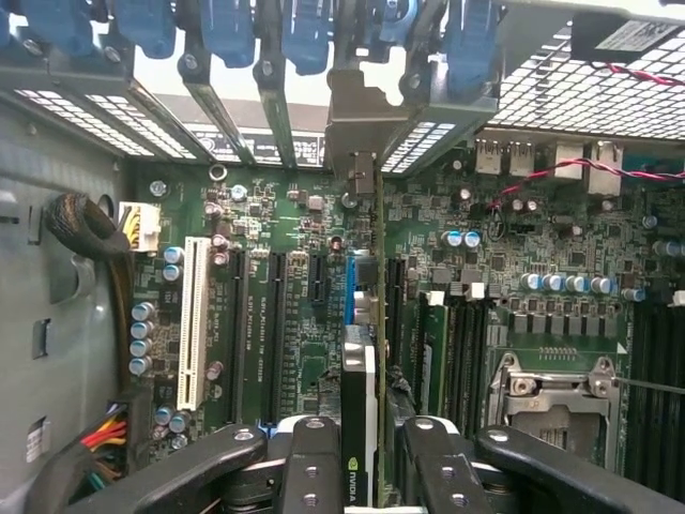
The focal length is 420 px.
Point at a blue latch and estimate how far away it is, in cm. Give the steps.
Position in the image: (310, 32)
Edges: (283, 36), (329, 38)
Apparent size = √((329 − 283)² + (38 − 36)²) = 46 px
True size ≈ 1.2 cm
Depth = focal length × true size ÷ apparent size = 420 × 1.2 ÷ 46 = 11.0 cm
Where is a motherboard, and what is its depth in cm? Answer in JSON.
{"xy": [300, 269], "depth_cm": 22.4}
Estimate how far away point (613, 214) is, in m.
0.235
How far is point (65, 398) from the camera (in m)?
0.177
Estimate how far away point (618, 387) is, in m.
0.235
